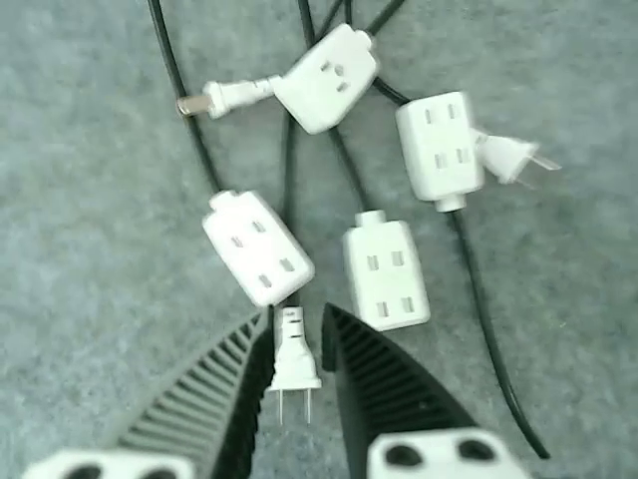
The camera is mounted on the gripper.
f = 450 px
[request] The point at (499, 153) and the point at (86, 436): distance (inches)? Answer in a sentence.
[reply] Taking depth into account, the point at (499, 153) and the point at (86, 436) are 9.6 inches apart.
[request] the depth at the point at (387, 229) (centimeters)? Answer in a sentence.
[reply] In this image, the depth of the point at (387, 229) is roughly 21.5 centimeters.
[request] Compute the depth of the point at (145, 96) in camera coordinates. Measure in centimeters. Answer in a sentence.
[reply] The point at (145, 96) lies at roughly 22.9 centimeters from the camera.
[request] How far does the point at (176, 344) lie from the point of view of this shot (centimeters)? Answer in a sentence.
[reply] The distance between the lens and the point at (176, 344) is 21.5 centimeters.
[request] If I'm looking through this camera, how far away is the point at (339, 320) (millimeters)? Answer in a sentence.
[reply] The depth of the point at (339, 320) is 121 millimeters.
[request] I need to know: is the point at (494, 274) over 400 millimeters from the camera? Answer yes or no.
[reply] No.
